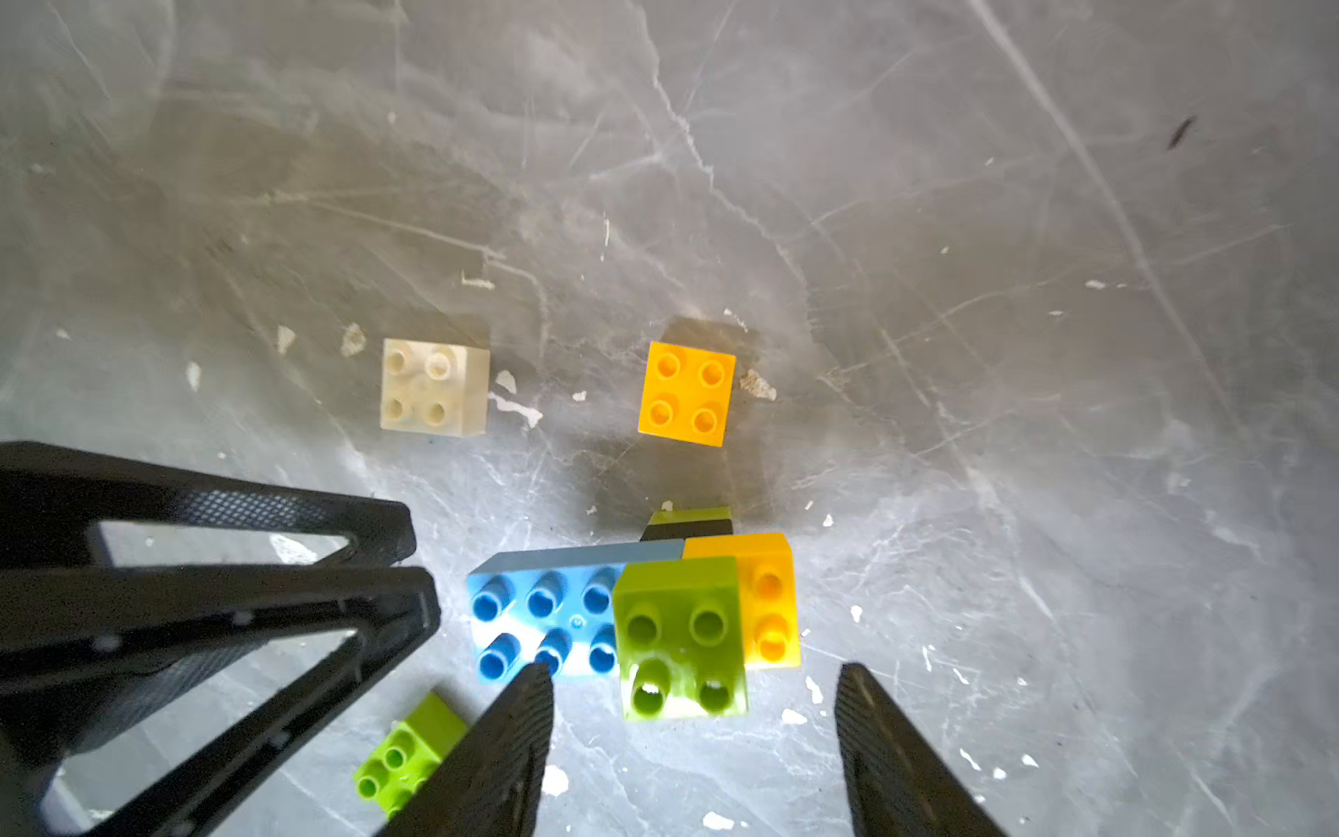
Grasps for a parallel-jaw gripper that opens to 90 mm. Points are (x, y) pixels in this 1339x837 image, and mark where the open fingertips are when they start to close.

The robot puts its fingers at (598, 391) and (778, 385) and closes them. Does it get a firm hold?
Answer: Yes

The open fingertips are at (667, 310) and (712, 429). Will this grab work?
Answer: No

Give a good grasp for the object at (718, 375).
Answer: [[621, 381], [755, 407]]

